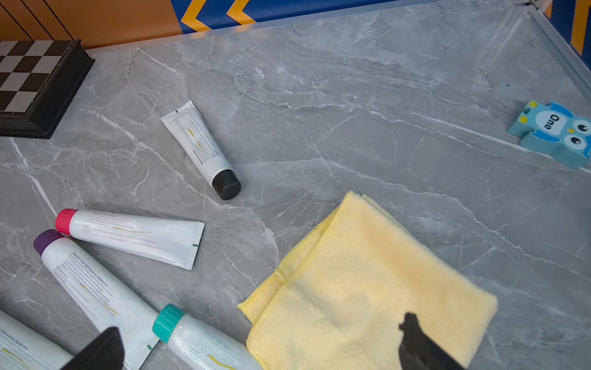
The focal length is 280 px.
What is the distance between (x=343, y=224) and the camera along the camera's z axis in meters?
0.29

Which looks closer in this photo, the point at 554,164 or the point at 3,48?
the point at 554,164

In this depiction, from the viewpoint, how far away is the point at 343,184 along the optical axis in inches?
13.02

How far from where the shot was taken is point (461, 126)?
0.36 metres

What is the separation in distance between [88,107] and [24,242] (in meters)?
0.20

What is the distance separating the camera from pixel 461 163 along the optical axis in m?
0.34

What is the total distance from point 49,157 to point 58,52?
0.560 ft

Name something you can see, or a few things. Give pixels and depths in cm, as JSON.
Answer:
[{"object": "owl", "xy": [557, 131], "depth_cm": 33.3}, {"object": "red tube", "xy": [137, 236], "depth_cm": 28.4}, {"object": "purple tube", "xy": [95, 288], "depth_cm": 26.1}, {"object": "black tube", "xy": [200, 145], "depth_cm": 32.8}, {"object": "cloth", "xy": [367, 283], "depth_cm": 26.9}, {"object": "teal tube", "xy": [215, 353], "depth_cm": 23.3}]

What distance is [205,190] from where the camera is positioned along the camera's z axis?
330 millimetres

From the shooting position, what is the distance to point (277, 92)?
39.7 cm

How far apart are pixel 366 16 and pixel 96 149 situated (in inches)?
17.88

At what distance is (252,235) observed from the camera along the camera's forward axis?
0.30 meters

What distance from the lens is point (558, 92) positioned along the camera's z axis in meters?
0.38

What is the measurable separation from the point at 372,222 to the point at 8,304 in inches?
15.56

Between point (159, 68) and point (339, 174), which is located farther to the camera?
point (159, 68)

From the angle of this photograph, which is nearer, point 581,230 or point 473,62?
point 581,230

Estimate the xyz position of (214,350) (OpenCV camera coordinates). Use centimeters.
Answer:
(-7.0, 13.1, 23.4)

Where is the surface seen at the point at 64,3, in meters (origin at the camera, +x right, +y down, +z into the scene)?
(-0.389, -0.284, 0.424)
